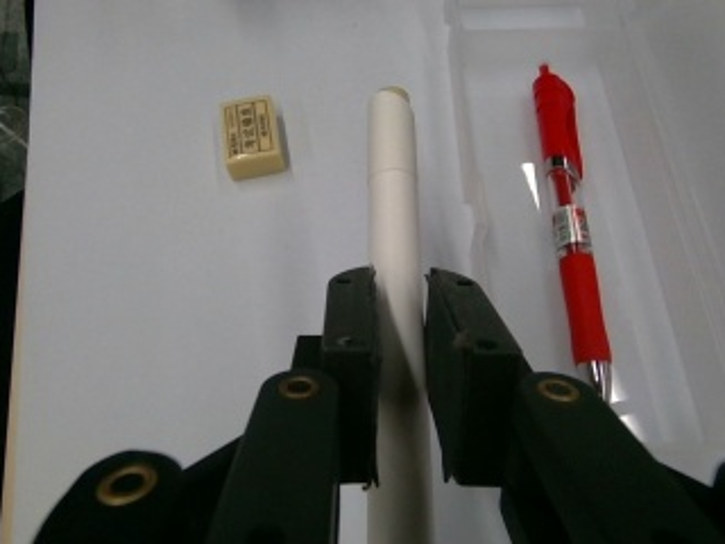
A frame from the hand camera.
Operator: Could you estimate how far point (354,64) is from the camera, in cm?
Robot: About 23.2 cm.
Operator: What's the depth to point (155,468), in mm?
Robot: Close to 55 mm.
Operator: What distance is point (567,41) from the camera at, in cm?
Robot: 23.5 cm or so.
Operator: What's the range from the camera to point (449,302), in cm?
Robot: 8.3 cm.
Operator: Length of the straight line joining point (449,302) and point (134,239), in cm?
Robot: Just about 15.6 cm.
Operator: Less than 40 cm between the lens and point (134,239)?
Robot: Yep.
